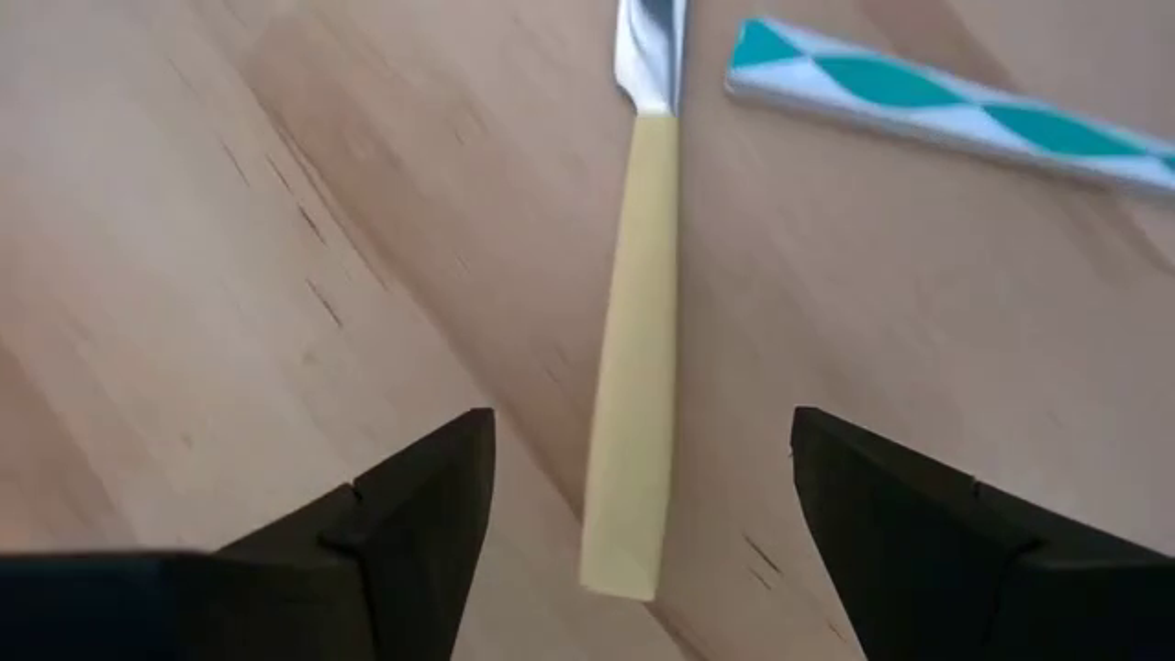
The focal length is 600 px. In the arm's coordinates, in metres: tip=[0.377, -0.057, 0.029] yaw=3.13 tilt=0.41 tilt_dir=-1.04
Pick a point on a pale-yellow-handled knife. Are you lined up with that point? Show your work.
Pale-yellow-handled knife: pixel (632, 368)
Where the gripper would land: (667, 415)
Gap right in the image: about -0.008 m
Gap up in the image: about 0.011 m
Image right, in the arm's axes = (cos(yaw), sin(yaw)) = (cos(3.13), sin(3.13)) = (-1.000, 0.012)
Image up, in the arm's axes = (-sin(yaw), cos(yaw)) = (-0.012, -1.000)
Move = gap right * image right + gap up * image up = -0.008 * (-1.000, 0.012) + 0.011 * (-0.012, -1.000) = (0.008, -0.011) m
New position = tip + move = (0.377, -0.057) + (0.008, -0.011) = (0.385, -0.068) m
Distance to move = sqrt(0.008^2 + (-0.011)^2) = 0.014 m
Lined up (within 0.02 m)? 0.014 < 0.02, so yes
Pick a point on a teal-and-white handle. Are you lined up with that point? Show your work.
Teal-and-white handle: pixel (955, 111)
Where the gripper would land: (667, 415)
Gap right in the image: about 0.061 m
Gap up in the image: about 0.066 m
Image right, in the arm's axes = (cos(yaw), sin(yaw)) = (cos(3.13), sin(3.13)) = (-1.000, 0.012)
Image up, in the arm's axes = (-sin(yaw), cos(yaw)) = (-0.012, -1.000)
Move = gap right * image right + gap up * image up = 0.061 * (-1.000, 0.012) + 0.066 * (-0.012, -1.000) = (-0.062, -0.065) m
New position = tip + move = (0.377, -0.057) + (-0.062, -0.065) = (0.315, -0.122) m
Distance to move = sqrt((-0.062)^2 + (-0.065)^2) = 0.090 m
Lined up (within 0.02 m)? 0.090 >= 0.02, so no
